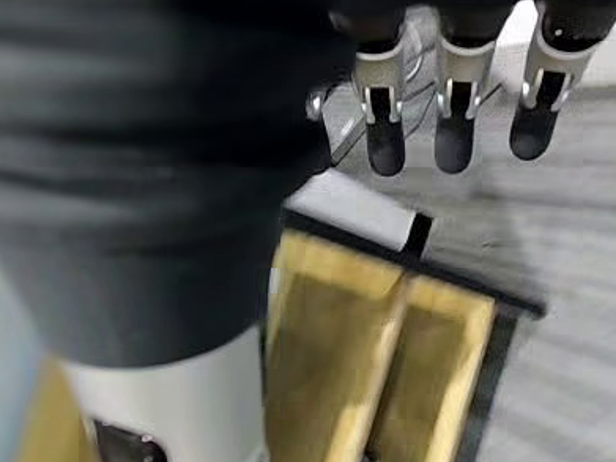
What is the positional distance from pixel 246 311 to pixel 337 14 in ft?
0.134

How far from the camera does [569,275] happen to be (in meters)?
0.666

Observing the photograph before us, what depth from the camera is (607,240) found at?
2.105 feet

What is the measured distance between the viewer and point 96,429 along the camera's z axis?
0.074 meters

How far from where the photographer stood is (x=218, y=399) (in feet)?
0.236

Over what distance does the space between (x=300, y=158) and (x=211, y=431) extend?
0.140 ft

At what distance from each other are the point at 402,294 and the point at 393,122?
0.388m

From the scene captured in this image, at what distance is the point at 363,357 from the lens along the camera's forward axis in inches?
20.78

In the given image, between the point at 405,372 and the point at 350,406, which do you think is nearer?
the point at 350,406

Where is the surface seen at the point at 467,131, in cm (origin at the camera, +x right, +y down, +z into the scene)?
(5.7, -3.6, 17.6)

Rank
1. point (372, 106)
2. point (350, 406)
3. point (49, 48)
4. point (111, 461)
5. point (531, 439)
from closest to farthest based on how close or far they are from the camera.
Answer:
point (49, 48)
point (111, 461)
point (372, 106)
point (350, 406)
point (531, 439)

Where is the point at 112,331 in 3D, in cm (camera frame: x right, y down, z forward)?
(-2.4, 1.2, 6.3)

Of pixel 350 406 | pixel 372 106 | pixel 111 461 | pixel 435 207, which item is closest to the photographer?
pixel 111 461

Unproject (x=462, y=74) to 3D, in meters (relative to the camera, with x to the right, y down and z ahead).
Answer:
(0.045, -0.045, 0.143)

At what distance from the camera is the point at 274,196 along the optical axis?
6.5 cm

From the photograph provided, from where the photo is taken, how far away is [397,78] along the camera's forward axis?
13.9 cm

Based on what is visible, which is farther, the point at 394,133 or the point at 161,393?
the point at 394,133

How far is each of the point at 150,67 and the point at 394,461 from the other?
0.711m

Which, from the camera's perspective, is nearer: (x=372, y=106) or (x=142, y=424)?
(x=142, y=424)

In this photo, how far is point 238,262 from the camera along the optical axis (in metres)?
0.065

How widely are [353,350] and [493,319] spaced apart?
0.306 metres

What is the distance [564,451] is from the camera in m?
0.600
